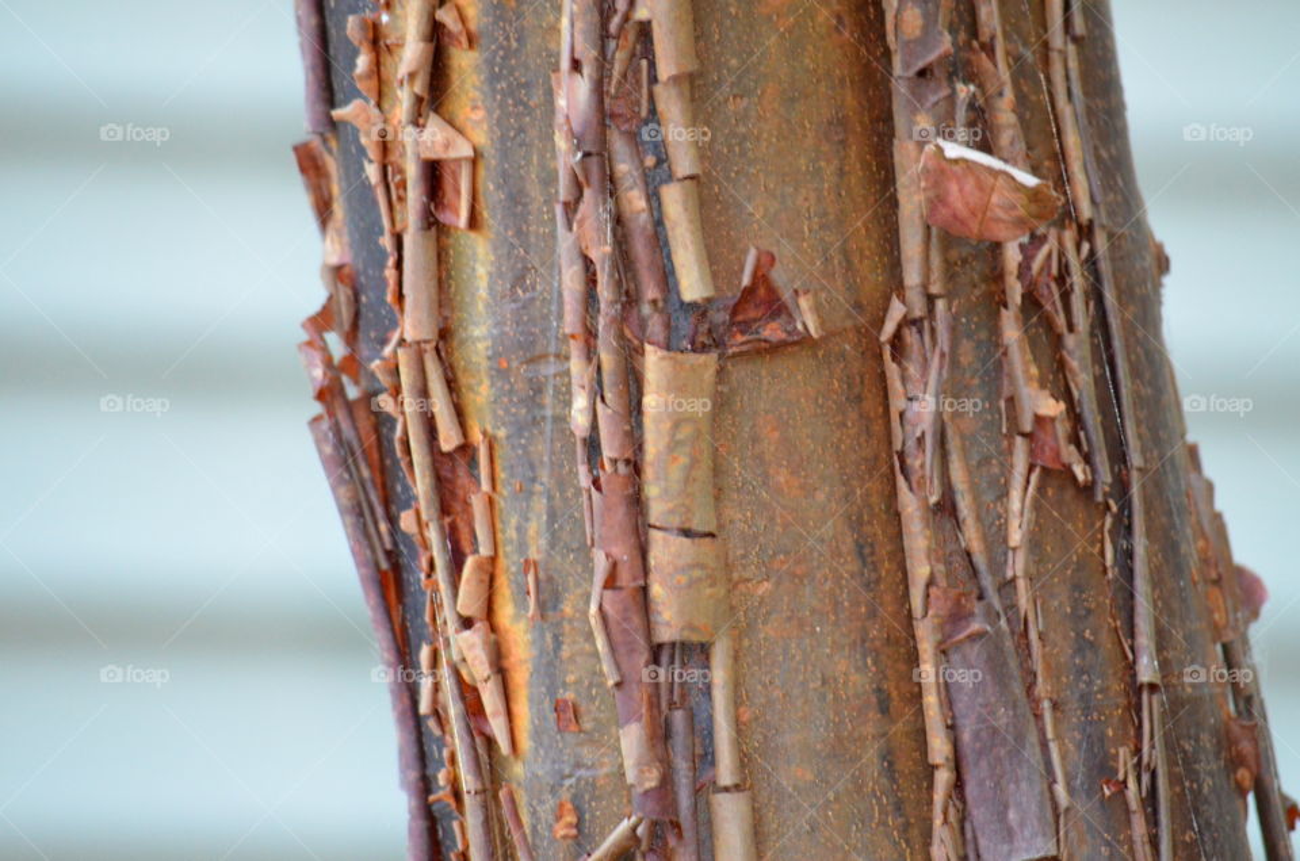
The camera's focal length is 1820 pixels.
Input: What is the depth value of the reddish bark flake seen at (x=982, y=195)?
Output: It's roughly 11.8 inches from the lens.
